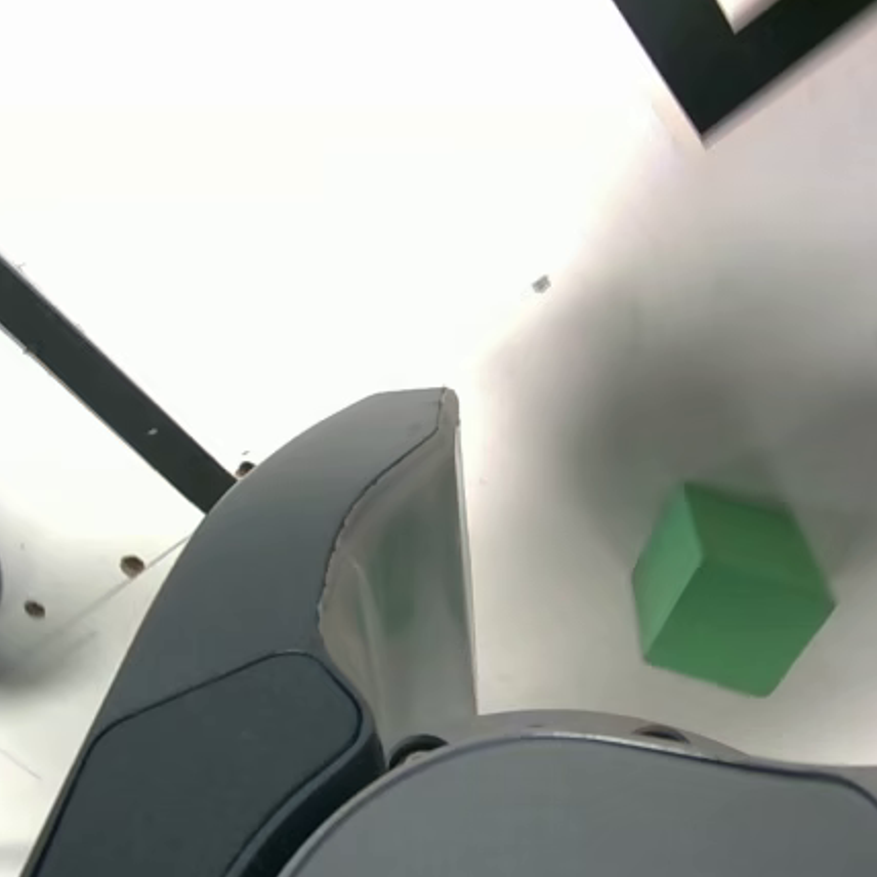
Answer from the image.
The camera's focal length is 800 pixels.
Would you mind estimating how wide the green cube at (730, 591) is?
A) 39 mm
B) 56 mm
B)
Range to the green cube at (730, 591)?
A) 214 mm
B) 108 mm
A)
